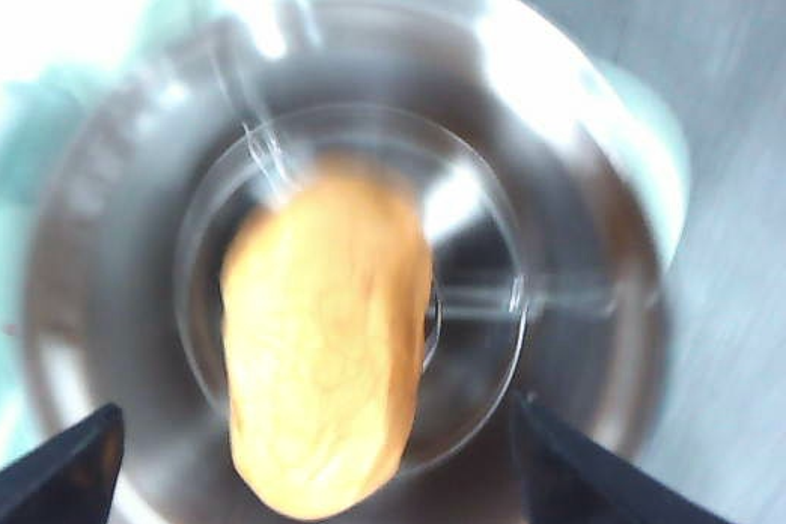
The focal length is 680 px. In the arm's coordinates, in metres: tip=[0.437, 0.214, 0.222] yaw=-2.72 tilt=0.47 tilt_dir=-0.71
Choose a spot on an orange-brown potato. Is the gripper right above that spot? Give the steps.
Orange-brown potato: at (322, 333)
Spot straight below the gripper: (357, 391)
Error right in the image ≈ -0.009 m
Error up in the image ≈ 0.015 m
Image right, in the arm's axes = (cos(yaw), sin(yaw)) = (cos(-2.72), sin(-2.72)) = (-0.912, -0.409)
Image up, in the arm's axes = (-sin(yaw), cos(yaw)) = (0.409, -0.912)
Move = error right × image right + error up × image up = -0.009 × (-0.912, -0.409) + 0.015 × (0.409, -0.912) = (0.014, -0.010) m
New position = tip + move = (0.437, 0.214) + (0.014, -0.010) = (0.451, 0.204) m
Distance to move = √(0.014² + (-0.010)²) = 0.017 m
Lined up (within 0.02 m)? 0.017 < 0.02, so yes
